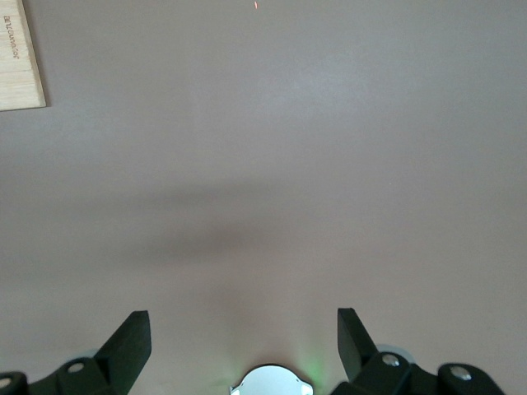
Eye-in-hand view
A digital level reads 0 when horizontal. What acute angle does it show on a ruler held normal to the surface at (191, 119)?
90 deg.
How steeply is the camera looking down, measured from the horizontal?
77 deg.
